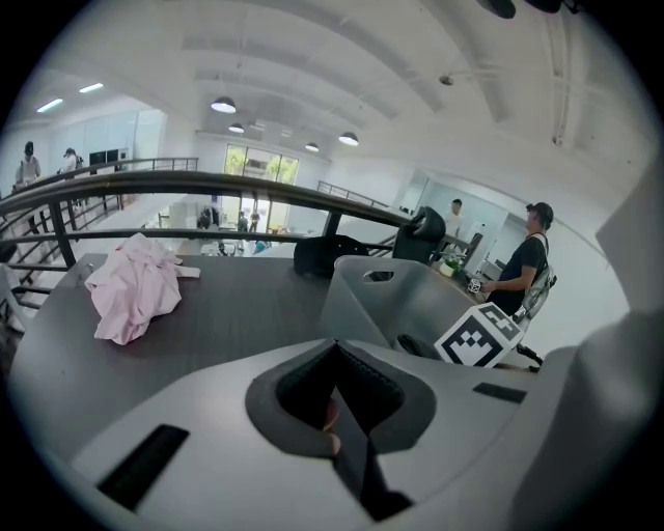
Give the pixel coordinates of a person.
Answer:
[524, 260]

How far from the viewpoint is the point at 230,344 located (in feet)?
0.83

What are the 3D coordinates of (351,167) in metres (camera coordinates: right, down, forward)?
(0.600, -3.499, 5.162)

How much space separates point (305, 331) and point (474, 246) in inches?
128.76

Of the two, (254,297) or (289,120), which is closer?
(254,297)

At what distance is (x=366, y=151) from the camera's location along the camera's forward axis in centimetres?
441.6

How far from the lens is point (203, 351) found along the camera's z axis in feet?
0.72

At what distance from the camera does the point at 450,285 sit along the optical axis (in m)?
0.27

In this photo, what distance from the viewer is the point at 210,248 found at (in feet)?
13.47

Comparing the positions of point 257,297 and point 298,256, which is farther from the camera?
point 298,256

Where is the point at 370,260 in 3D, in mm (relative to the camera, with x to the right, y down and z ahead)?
(59, -4, 249)

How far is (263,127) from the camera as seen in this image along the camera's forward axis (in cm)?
409.7

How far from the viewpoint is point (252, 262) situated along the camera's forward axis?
516 millimetres

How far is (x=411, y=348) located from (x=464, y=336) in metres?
0.18

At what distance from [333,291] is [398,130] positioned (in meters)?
5.26

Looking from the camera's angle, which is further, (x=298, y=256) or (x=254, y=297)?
(x=298, y=256)

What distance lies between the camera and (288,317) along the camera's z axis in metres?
0.36

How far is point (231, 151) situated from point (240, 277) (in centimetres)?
703.5

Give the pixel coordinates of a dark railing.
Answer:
(155, 186)
